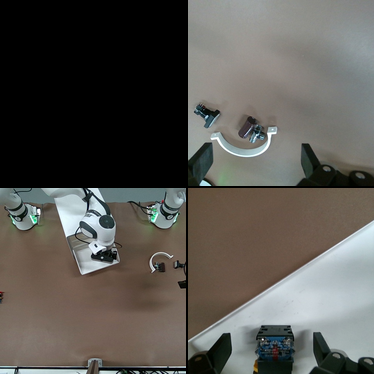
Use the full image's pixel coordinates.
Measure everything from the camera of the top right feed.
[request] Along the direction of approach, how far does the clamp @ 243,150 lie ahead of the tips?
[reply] In the pointing direction, the distance still to close between the jaws and the clamp @ 243,150 is 30.1 centimetres.
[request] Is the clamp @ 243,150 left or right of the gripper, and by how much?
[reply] The TCP must translate sideways to align with the clamp @ 243,150, by 6.3 centimetres left.
